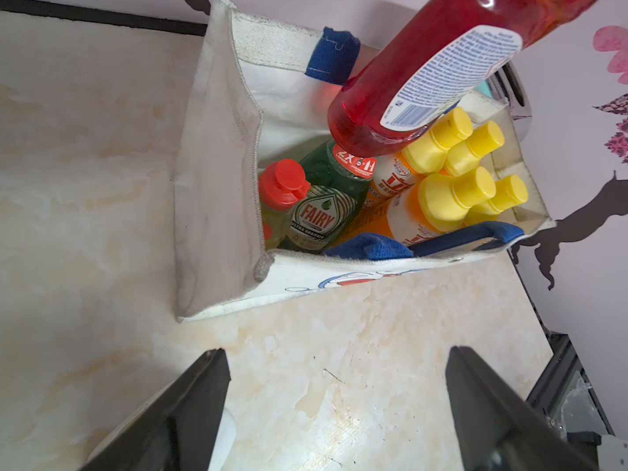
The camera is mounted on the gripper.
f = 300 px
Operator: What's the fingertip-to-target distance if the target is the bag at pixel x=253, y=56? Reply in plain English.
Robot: The bag at pixel x=253, y=56 is 17 centimeters away.
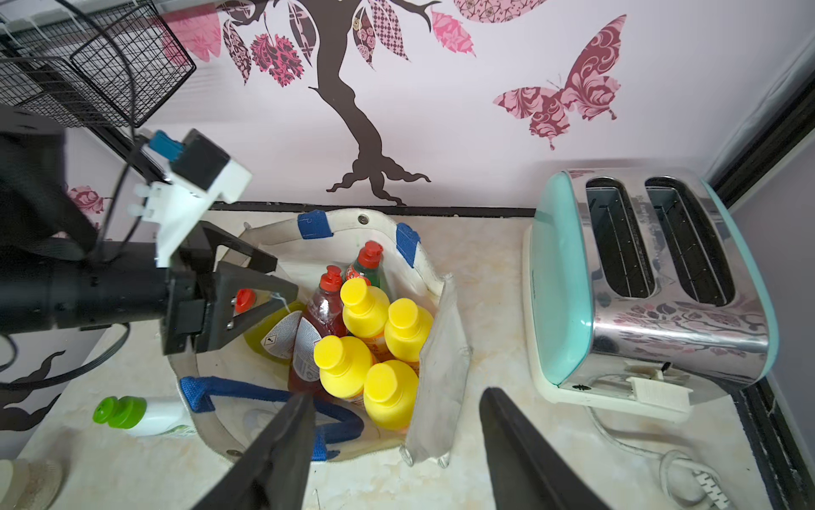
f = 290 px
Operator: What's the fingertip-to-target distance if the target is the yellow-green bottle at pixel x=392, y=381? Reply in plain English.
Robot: The yellow-green bottle at pixel x=392, y=381 is 15 centimeters away.
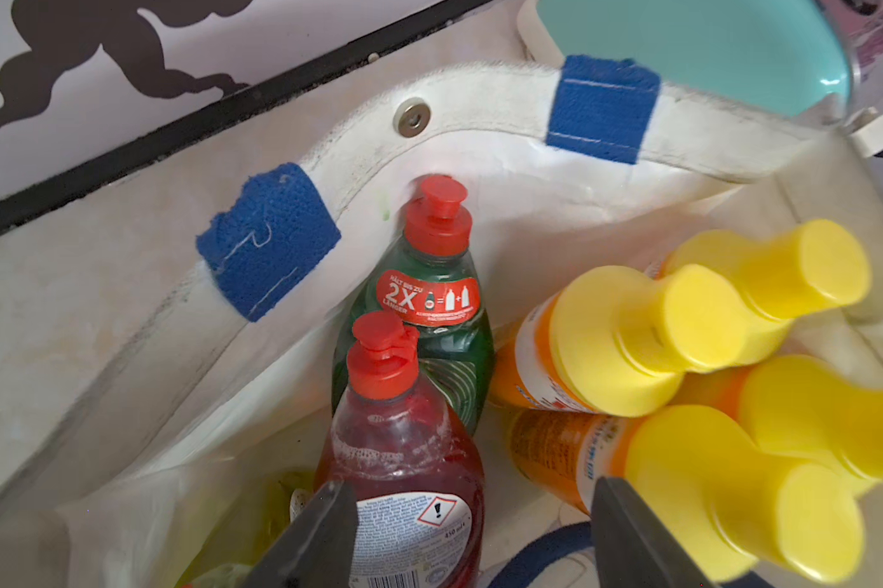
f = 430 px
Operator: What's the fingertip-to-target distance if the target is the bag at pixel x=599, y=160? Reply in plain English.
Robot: The bag at pixel x=599, y=160 is 14 centimeters away.
